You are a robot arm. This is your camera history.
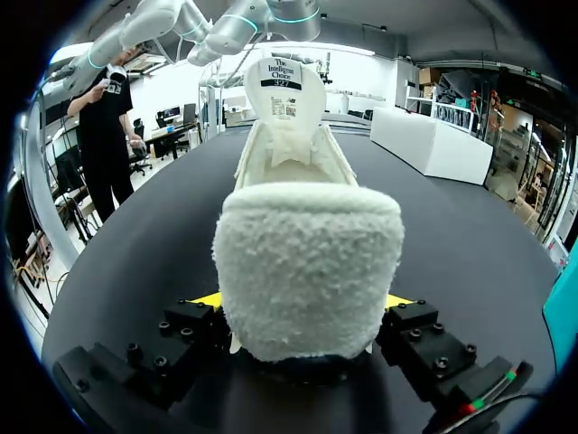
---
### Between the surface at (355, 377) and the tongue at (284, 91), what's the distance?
approx 21.2cm

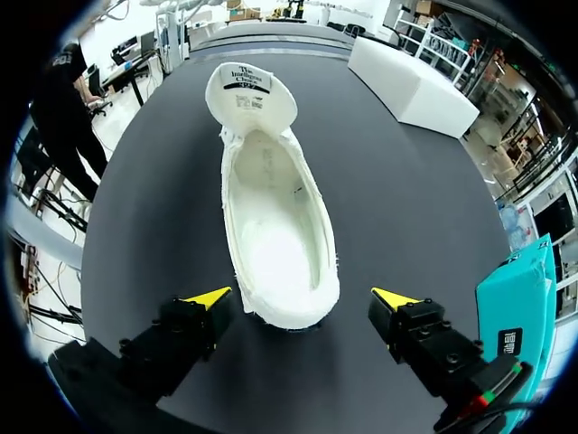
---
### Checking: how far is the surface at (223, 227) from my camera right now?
About 21.5cm from the camera.

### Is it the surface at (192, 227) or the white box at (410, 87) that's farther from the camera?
The white box at (410, 87), by depth.

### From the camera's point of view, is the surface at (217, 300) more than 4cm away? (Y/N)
Y

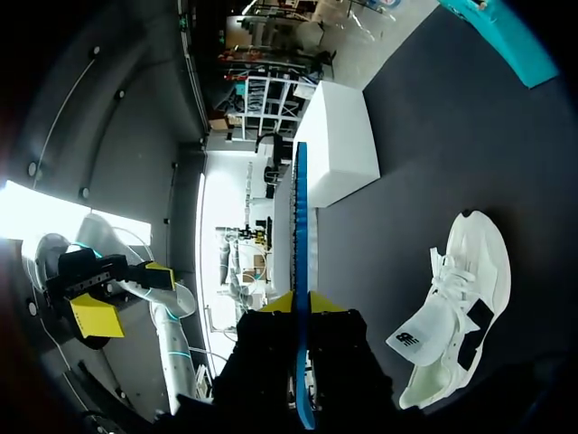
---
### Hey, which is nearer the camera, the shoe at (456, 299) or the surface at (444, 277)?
the shoe at (456, 299)

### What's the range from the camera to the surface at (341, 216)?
Its depth is about 64.4cm.

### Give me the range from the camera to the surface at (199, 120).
Roughly 370.7cm from the viewpoint.

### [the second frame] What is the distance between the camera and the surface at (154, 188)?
About 22.1cm from the camera.

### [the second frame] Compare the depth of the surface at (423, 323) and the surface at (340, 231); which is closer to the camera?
The surface at (423, 323), it seems.

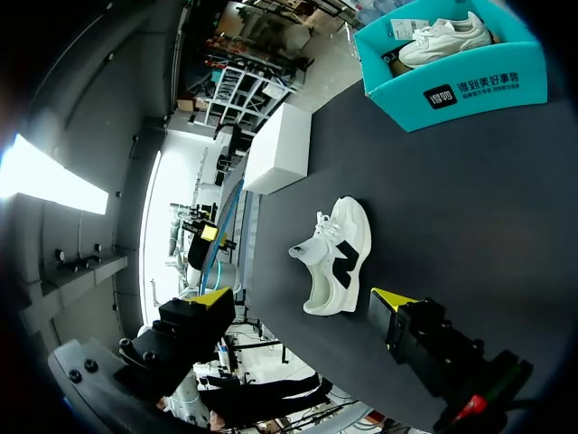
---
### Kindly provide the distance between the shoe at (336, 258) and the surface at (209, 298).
Straight line: 33.8cm.

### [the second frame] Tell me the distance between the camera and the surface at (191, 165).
It's about 24.6cm away.

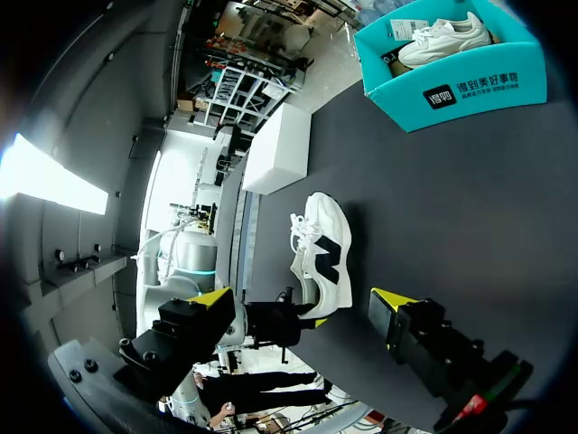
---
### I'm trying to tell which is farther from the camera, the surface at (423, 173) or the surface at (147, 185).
I'd go with the surface at (147, 185).

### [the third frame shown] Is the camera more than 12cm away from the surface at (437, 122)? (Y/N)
Y

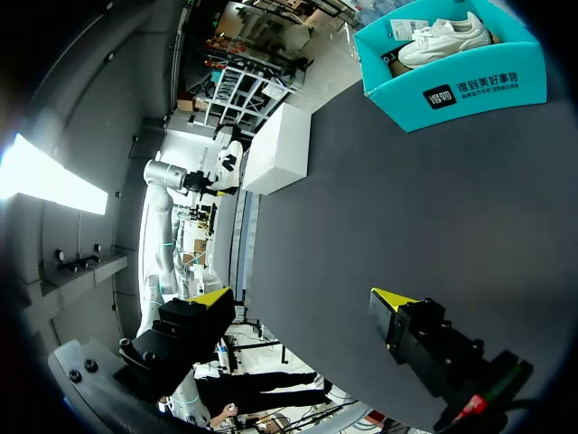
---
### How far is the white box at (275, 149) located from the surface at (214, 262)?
Best guess: 224.8cm.

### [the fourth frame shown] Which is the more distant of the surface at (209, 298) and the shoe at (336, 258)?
Farther: the shoe at (336, 258)

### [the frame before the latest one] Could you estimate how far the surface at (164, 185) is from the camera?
The surface at (164, 185) sits about 360.1cm away.

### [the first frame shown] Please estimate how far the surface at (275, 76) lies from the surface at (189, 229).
Around 19.2cm.

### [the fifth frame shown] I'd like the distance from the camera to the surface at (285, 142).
I'd estimate 64.9cm.

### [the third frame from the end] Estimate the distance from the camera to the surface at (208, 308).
Close to 7.5cm.

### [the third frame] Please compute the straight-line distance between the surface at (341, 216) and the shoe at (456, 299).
Approximately 51.2cm.

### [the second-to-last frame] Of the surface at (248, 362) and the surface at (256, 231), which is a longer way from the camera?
That would be the surface at (248, 362).

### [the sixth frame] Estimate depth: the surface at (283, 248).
77.7cm, roughly.

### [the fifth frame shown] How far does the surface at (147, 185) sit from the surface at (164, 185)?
I get 51.3cm.

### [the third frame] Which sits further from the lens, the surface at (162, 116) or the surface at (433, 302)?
The surface at (162, 116) is the farther one.

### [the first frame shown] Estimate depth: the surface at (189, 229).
20.4cm.

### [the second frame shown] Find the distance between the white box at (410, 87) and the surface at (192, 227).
Straight line: 49.8cm.

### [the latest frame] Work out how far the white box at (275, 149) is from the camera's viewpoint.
The white box at (275, 149) sits about 62.5cm away.

